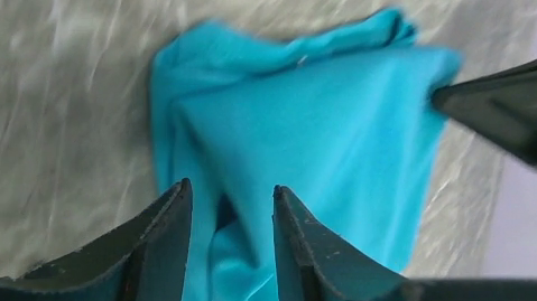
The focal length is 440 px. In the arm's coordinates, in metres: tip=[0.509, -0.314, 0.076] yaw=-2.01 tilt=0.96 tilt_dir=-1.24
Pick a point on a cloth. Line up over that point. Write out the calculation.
Cloth: pixel (324, 115)
Going straight down, the gripper lands at: (145, 157)
Error right in the picture ≈ 0.088 m
Error up in the picture ≈ 0.009 m
Picture right, in the arm's axes = (cos(yaw), sin(yaw)) = (cos(-2.01), sin(-2.01)) = (-0.425, -0.905)
Picture up, in the arm's axes = (-sin(yaw), cos(yaw)) = (0.905, -0.425)
Move = error right × picture right + error up × picture up = 0.088 × (-0.425, -0.905) + 0.009 × (0.905, -0.425) = (-0.029, -0.083) m
Goal = tip + move = (0.509, -0.314) + (-0.029, -0.083) = (0.480, -0.397) m
Distance to move = √((-0.029)² + (-0.083)²) = 0.088 m
Lined up to begin with (within 0.02 m)? 0.088 ≥ 0.02, so no
